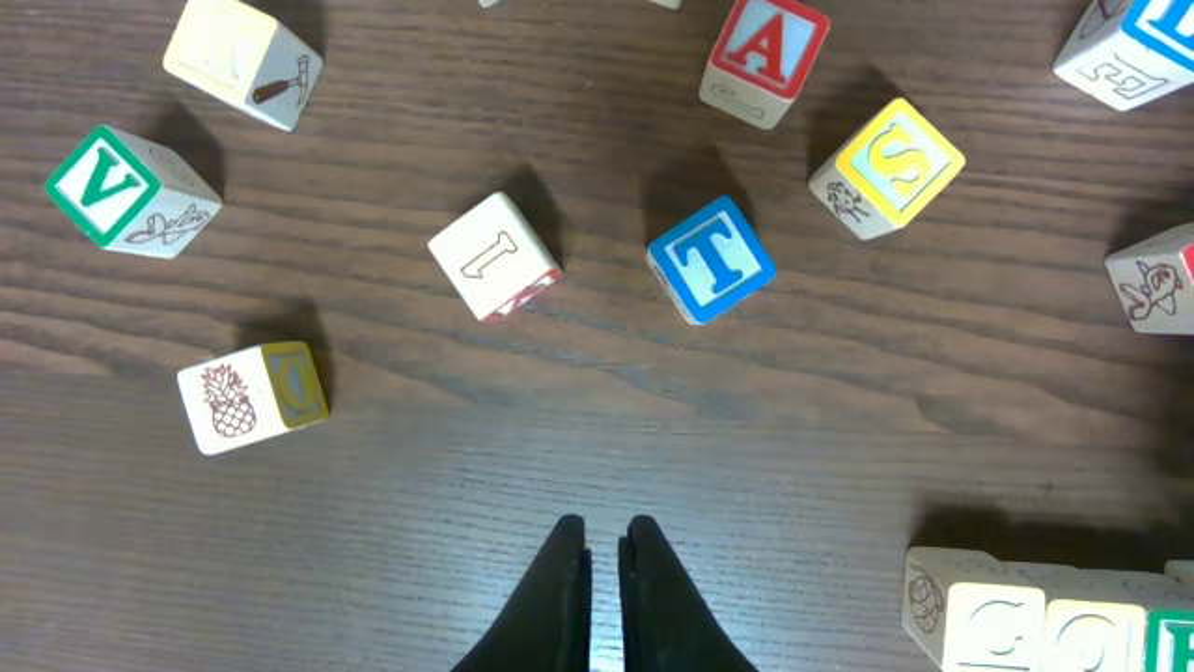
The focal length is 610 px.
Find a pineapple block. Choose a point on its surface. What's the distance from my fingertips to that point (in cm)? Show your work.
Where the fingertips would meet: at (594, 551), depth ~ 9.5 cm
Pineapple block: at (252, 396), depth ~ 19.6 cm
Forward = object depth - fingertip depth = 19.6 - 9.5 = 10.1 cm
Right of the fingertips ~ -11.2 cm
Down from the fingertips ~ -1.4 cm
Distance = sqrt(forward**2 + right**2 + down**2) = sqrt(10.1**2 + (-11.2)**2 + (-1.4)**2) = 15.1 cm
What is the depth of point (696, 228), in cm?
18.9
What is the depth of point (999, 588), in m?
0.19
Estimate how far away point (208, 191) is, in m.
0.22
